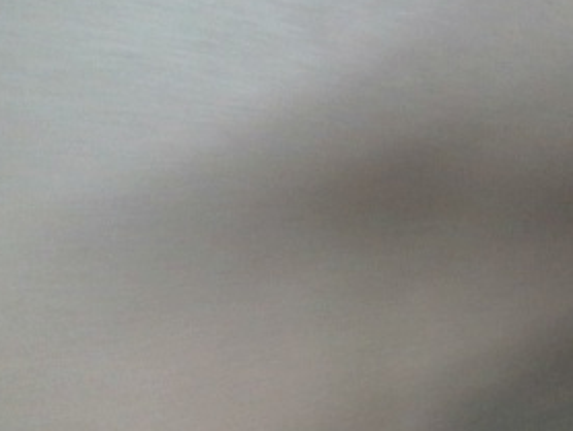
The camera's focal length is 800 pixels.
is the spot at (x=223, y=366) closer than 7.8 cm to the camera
no
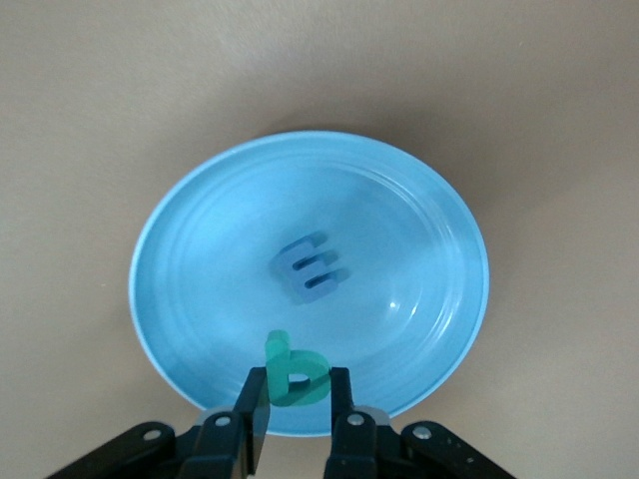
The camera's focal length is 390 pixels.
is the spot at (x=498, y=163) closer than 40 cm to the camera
yes
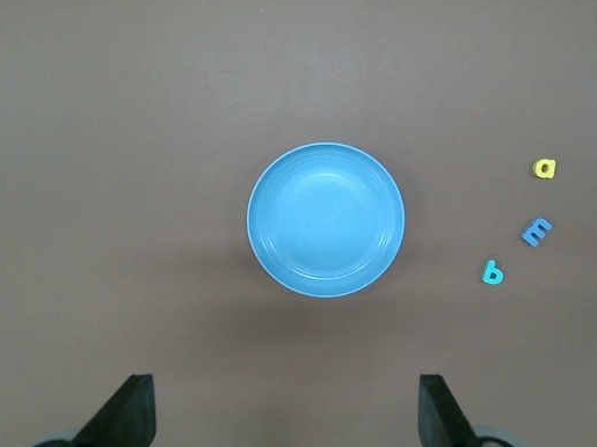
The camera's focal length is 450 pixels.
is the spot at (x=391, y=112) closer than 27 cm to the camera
no
